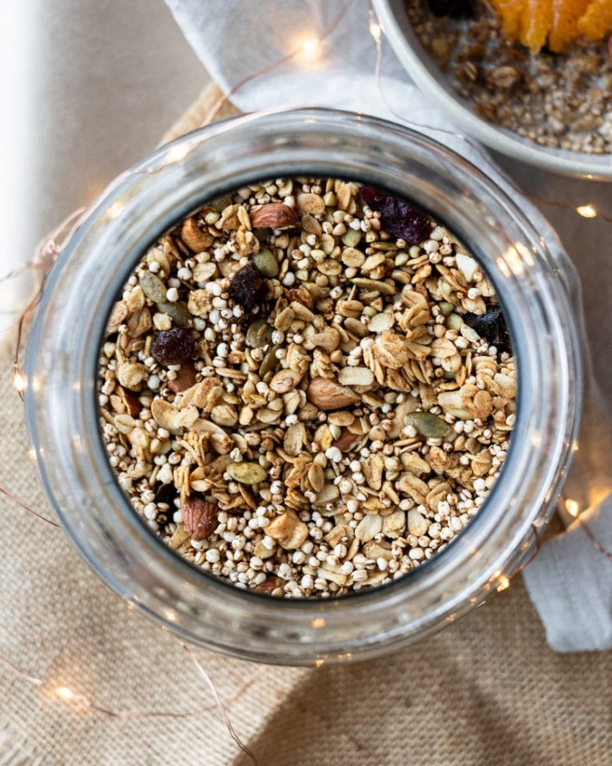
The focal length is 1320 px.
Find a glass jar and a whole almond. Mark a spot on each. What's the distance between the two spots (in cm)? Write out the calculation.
Glass jar: at (182, 194), depth ≈ 36.8 cm
Whole almond: at (329, 394), depth ≈ 38.5 cm
Difference in the image plane ≈ 7.0 cm
Depth difference = 38.5 − 36.8 = 1.7 cm
Distance = √(difference in the image plane² + depth difference²) = √(7.0² + 1.7²) = 7.2 cm
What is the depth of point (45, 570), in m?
0.417
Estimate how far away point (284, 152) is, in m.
0.367
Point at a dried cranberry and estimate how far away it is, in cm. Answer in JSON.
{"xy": [398, 216], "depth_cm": 38.3}
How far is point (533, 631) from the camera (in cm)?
42.7
